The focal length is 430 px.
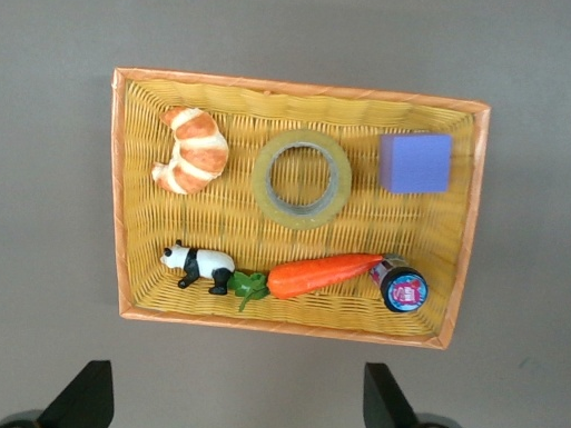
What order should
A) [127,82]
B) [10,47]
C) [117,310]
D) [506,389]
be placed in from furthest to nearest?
[506,389] → [117,310] → [10,47] → [127,82]

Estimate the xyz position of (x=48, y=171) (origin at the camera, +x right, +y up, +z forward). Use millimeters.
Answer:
(-296, 53, 525)

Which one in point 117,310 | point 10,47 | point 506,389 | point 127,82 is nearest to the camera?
point 127,82

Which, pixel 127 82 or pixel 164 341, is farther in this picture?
pixel 164 341

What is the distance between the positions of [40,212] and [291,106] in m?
0.345

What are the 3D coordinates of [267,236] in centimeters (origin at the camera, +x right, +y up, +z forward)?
(-2.3, -2.8, 54.3)

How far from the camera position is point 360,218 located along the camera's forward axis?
0.540 meters

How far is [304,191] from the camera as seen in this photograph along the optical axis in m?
0.533

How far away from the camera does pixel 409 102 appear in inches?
18.09

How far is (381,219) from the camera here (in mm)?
539

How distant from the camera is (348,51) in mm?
503

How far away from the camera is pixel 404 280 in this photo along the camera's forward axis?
46.9 cm

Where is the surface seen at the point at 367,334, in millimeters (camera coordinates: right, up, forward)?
(97, -142, 511)

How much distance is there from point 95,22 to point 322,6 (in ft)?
0.854

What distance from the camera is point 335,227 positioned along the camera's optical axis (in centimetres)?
54.2

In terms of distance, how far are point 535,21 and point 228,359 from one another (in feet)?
1.829

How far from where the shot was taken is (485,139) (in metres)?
0.464

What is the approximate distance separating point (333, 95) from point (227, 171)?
0.517 ft

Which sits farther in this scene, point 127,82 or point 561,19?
point 561,19

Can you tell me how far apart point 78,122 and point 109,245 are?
0.514ft

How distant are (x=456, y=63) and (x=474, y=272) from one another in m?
0.260

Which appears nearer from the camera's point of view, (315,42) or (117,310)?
(315,42)

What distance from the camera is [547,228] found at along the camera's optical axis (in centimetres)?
55.4
